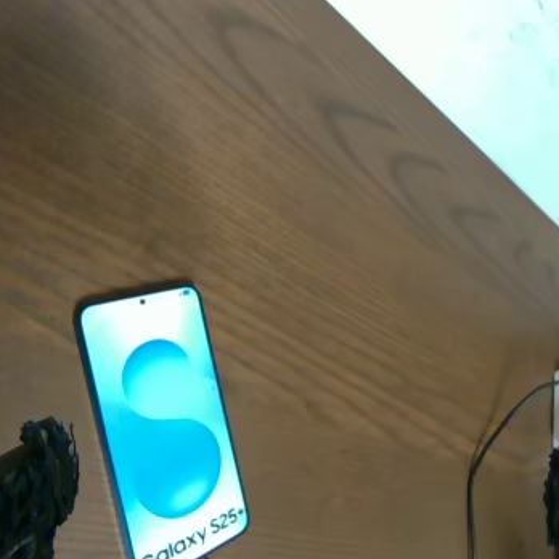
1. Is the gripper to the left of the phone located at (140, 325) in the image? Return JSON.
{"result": false}
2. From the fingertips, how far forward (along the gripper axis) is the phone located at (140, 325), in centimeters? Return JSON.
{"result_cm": 18.4}
